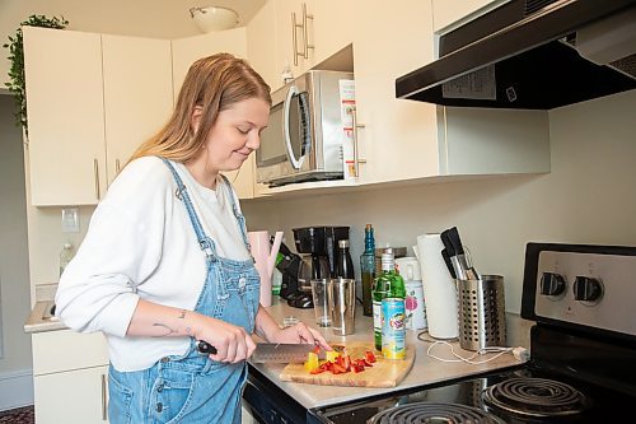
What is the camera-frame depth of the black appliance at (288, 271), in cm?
226.2
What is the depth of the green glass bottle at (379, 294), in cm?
132.0
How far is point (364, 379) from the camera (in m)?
1.106
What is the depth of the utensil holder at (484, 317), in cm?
126.4
